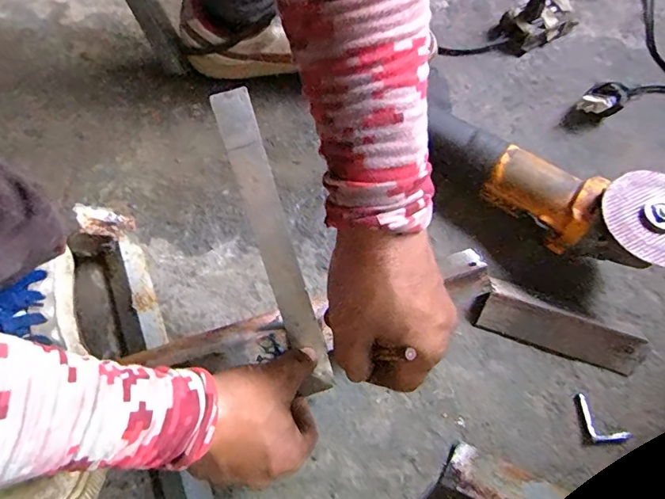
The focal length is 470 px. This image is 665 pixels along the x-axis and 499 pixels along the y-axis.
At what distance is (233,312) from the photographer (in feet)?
1.469

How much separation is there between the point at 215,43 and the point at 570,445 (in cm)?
51.9

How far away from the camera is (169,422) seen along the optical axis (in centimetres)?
25.0

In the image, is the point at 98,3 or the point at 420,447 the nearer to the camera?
the point at 420,447

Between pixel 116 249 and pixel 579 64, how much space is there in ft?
1.932

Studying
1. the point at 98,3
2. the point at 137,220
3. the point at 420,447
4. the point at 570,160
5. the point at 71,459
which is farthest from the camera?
the point at 98,3

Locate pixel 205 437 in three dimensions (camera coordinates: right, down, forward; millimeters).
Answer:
(-71, 106, 262)

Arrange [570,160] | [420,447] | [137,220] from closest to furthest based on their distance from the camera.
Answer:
[420,447], [137,220], [570,160]

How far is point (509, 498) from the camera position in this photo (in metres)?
0.389

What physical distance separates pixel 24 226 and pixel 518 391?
0.422 meters

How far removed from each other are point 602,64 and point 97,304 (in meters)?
0.656

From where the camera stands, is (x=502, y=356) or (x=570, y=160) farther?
(x=570, y=160)

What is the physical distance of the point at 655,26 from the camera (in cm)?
63.5

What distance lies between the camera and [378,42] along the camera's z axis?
0.653 feet

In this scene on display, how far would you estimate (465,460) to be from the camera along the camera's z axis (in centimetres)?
39.8

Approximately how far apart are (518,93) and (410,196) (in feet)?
1.402

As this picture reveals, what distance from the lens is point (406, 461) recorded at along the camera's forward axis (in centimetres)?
40.2

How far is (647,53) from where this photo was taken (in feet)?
1.996

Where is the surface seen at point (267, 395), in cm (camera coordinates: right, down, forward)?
(-4.2, 9.6, 30.7)

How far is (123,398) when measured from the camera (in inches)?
9.36

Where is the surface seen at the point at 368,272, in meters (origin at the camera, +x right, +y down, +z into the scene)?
(0.019, 0.012, 0.247)

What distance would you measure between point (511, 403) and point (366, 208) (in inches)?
11.54

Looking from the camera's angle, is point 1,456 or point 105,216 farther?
point 105,216
